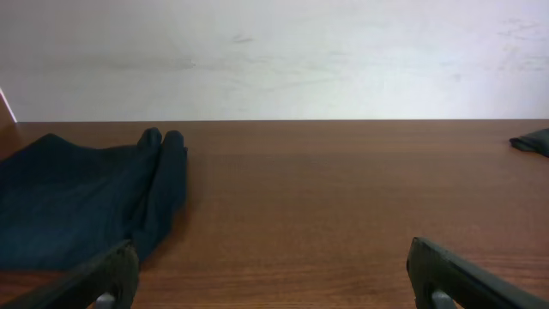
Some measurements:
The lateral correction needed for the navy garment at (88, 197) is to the left.
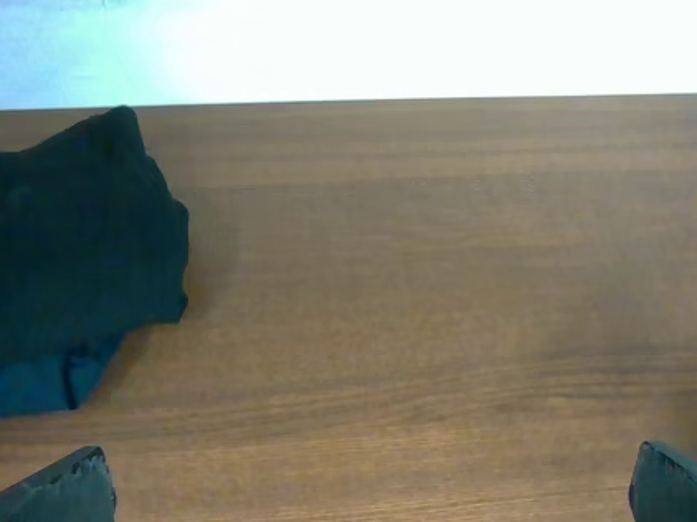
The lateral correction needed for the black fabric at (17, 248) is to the left.
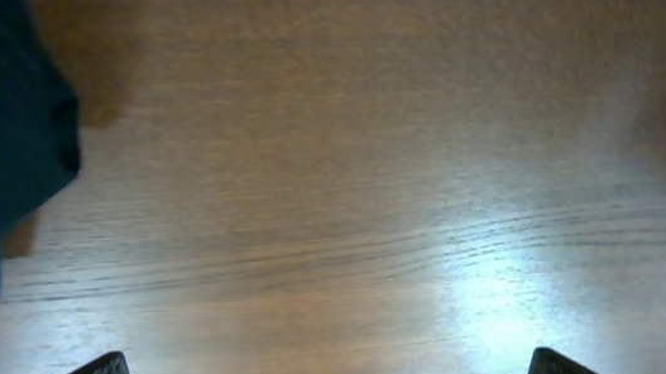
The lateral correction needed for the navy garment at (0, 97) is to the left.
